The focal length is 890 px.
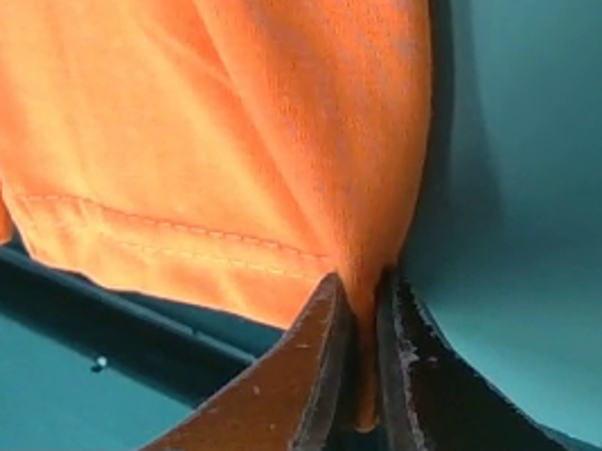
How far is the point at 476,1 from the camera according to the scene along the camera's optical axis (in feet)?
0.36

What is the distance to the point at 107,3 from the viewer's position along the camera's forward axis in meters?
0.14

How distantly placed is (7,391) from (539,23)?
22.0 cm

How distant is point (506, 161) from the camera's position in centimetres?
12.1

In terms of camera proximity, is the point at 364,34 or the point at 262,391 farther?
the point at 364,34

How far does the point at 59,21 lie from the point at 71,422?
143mm

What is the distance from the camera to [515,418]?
0.09 m

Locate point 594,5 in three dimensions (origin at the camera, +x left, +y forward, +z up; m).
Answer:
(-0.035, 0.100, 0.026)

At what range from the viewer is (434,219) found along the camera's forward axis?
135 mm

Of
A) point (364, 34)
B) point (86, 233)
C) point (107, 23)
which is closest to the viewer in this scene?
point (364, 34)

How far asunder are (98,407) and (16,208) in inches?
3.07

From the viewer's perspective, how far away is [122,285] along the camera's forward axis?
0.18 meters

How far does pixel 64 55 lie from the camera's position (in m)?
0.16

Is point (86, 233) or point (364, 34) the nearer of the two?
point (364, 34)

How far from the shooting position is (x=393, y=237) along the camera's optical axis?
0.444 ft

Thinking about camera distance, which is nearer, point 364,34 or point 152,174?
point 364,34

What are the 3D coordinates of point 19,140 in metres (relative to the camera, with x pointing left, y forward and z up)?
(0.055, 0.179, 0.017)

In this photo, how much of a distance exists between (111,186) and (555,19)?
94mm

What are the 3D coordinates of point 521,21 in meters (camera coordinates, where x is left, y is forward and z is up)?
(-0.028, 0.107, 0.025)

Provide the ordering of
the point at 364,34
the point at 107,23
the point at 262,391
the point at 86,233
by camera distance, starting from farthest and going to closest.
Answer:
the point at 86,233
the point at 107,23
the point at 364,34
the point at 262,391

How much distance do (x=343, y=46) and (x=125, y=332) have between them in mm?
134

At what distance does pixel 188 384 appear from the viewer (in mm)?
220
